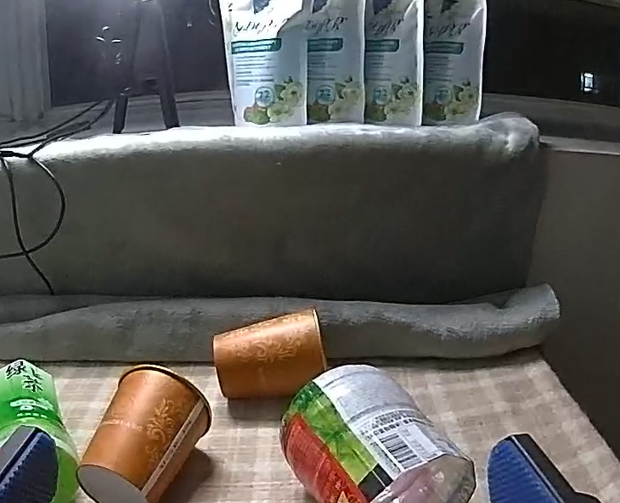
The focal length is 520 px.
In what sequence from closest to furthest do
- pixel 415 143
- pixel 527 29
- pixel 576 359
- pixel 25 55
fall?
pixel 415 143 < pixel 576 359 < pixel 25 55 < pixel 527 29

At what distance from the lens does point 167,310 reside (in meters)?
0.45

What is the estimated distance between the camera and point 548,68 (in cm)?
117.8

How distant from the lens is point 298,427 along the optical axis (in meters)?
0.28

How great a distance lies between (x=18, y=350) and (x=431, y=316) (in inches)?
15.25

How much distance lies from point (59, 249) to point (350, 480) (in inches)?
14.30

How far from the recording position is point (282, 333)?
1.271 feet

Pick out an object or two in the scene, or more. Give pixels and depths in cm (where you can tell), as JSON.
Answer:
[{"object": "clear labelled container", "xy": [371, 459]}, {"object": "rolled grey blanket", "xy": [180, 319], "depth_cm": 45.2}]

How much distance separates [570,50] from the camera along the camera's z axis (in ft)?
3.81

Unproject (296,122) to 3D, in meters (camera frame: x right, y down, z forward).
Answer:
(-0.013, -0.139, 0.551)

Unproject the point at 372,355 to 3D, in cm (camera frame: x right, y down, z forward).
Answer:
(5.5, 9.0, 45.0)

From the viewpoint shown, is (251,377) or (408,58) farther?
(408,58)

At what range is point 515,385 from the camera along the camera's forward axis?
0.41m

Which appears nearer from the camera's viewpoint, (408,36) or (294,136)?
(294,136)

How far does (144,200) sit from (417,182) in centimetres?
24.5

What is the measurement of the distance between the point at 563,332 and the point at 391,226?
23.7cm

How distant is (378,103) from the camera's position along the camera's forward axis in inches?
22.21

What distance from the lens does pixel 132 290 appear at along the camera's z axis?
0.48 metres
